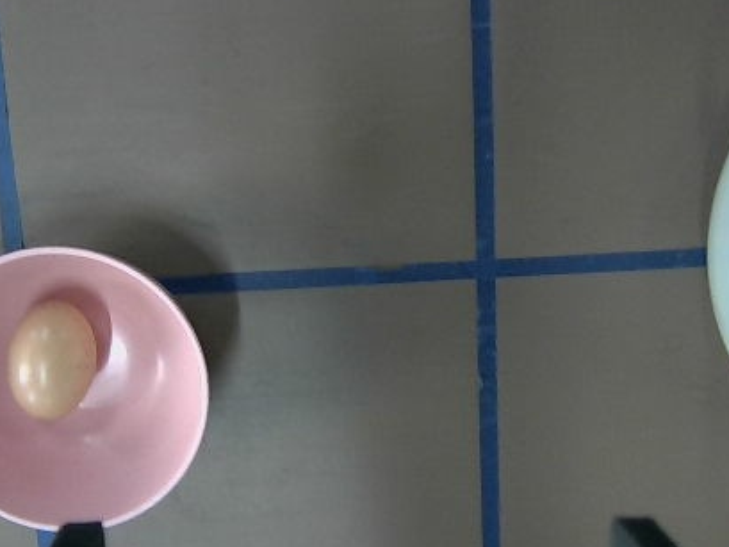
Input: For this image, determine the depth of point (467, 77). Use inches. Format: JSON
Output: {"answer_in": 16.1}
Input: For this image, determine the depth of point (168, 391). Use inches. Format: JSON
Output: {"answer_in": 16.2}
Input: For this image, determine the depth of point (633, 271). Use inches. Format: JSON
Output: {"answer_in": 17.2}
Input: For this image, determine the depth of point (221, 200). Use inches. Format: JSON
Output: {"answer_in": 16.2}
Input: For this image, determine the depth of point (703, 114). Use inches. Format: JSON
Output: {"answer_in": 16.6}
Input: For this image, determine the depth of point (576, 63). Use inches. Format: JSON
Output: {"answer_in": 16.2}
